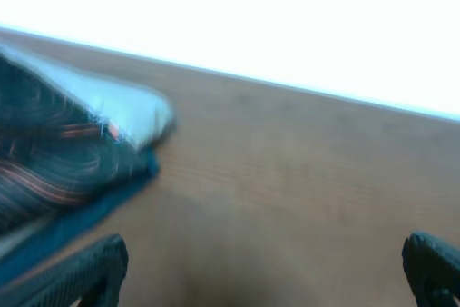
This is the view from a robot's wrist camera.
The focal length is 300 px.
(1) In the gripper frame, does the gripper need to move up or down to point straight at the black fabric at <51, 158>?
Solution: Down.
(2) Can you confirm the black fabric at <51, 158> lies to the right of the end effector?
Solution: Nope.
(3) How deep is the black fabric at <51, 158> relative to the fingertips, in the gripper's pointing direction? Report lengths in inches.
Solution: 5.6 in.
